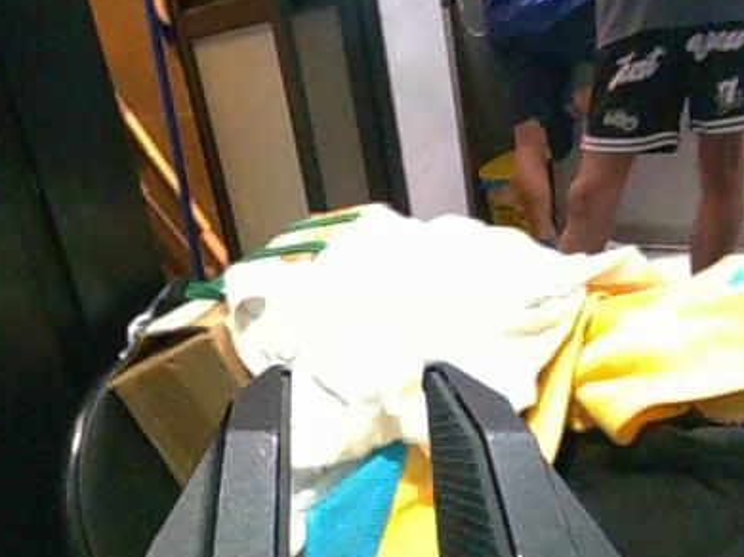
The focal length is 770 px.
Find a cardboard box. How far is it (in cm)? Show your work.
Location: (180, 380)
Opposite edges: (147, 435), (224, 315)
Size in the image = √((224 − 147)² + (435 − 315)²) = 143 px
Physical size ≈ 8.9 cm
Depth = focal length × physical size ÷ size in the image = 770 × 8.9 ÷ 143 = 47.9 cm
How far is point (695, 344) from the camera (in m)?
0.296
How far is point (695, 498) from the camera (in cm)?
26.6
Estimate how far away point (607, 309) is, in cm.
35.3
